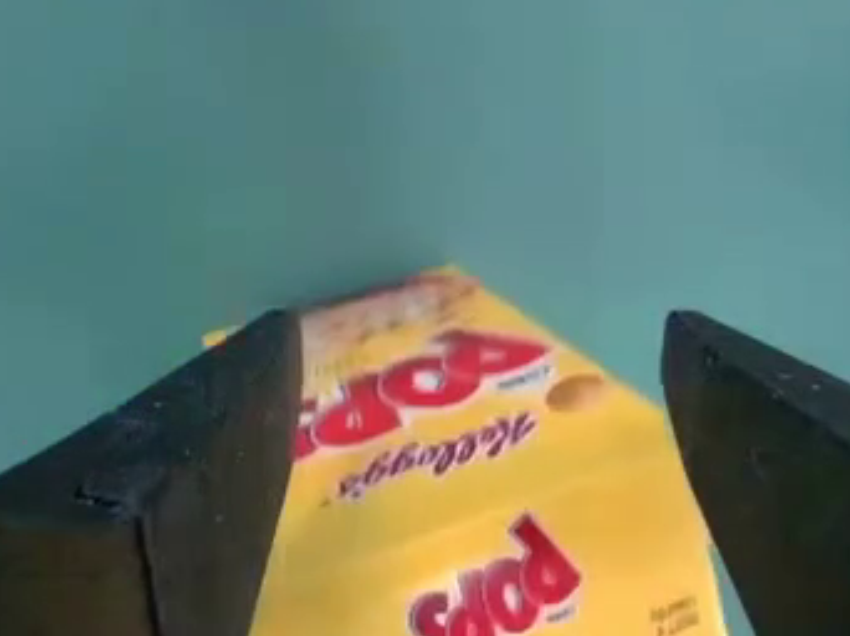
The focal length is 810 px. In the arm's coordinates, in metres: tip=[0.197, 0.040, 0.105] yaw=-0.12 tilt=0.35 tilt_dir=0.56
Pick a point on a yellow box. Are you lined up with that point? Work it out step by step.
Yellow box: pixel (490, 522)
Where the gripper would land: (334, 220)
Error right in the picture ≈ -0.001 m
Error up in the picture ≈ -0.024 m
Picture right, in the arm's axes = (cos(yaw), sin(yaw)) = (cos(-0.12), sin(-0.12)) = (0.993, -0.120)
Picture up, in the arm's axes = (-sin(yaw), cos(yaw)) = (0.120, 0.993)
Move = error right × picture right + error up × picture up = -0.001 × (0.993, -0.120) + (-0.024) × (0.120, 0.993) = (-0.004, -0.024) m
New position = tip + move = (0.197, 0.040) + (-0.004, -0.024) = (0.193, 0.016) m
Distance to move = √((-0.004)² + (-0.024)²) = 0.024 m
Lined up (within 0.02 m)? 0.024 ≥ 0.02, so no
